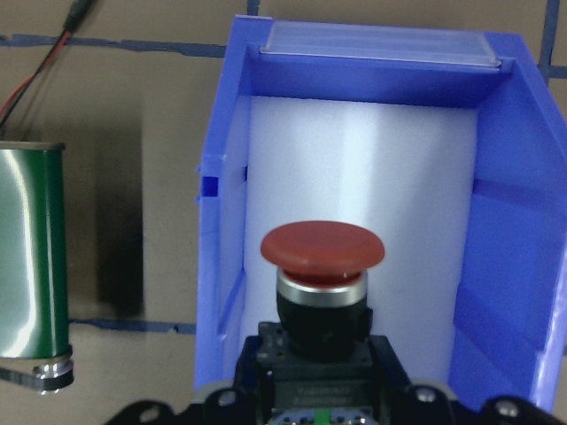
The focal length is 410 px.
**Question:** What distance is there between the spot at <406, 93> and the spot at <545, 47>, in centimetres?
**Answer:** Around 13 cm.

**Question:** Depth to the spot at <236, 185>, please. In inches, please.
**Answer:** Around 10 in.

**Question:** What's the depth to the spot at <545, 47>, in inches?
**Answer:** Around 13 in.

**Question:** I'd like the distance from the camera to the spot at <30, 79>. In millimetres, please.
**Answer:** Around 337 mm.

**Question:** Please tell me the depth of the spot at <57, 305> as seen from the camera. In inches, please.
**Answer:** Around 12 in.

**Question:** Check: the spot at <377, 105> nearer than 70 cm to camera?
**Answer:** Yes.

